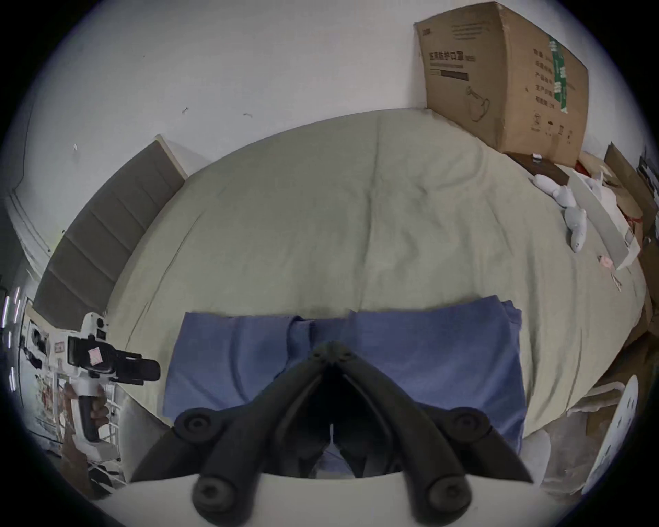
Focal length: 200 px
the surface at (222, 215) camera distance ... 44 cm.
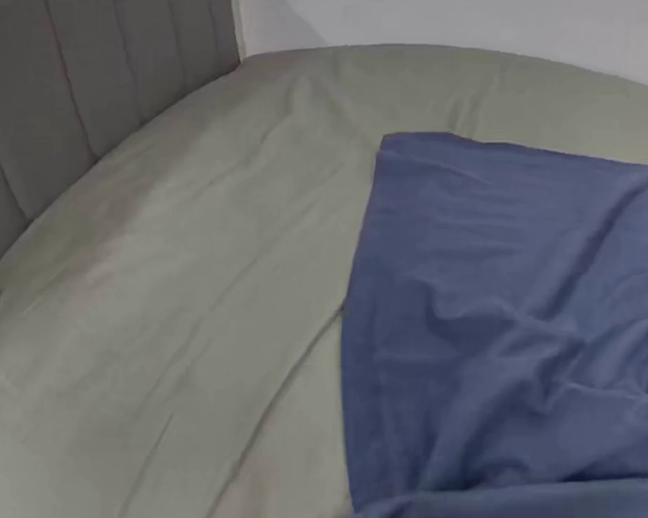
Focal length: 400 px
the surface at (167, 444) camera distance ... 20 cm.
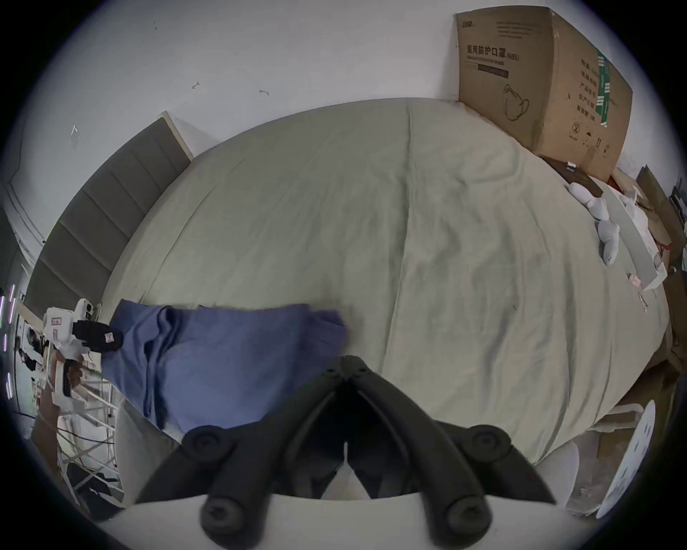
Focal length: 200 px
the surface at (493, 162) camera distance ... 31 cm.
